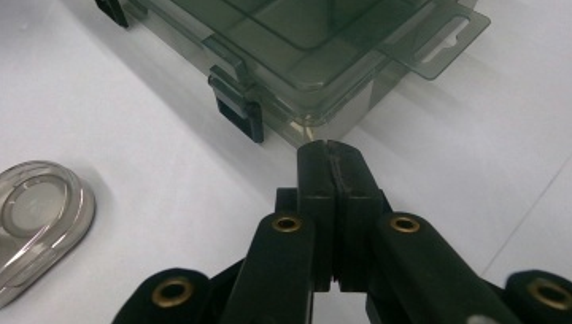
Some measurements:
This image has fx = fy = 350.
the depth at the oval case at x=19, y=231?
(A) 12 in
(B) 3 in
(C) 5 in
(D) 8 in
C

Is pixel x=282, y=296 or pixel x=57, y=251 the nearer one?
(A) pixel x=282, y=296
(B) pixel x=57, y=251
A

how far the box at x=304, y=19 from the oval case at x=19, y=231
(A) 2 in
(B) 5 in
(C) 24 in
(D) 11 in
B

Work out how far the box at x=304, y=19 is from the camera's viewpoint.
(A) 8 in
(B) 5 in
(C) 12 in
B

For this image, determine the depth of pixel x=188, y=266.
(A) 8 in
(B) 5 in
B

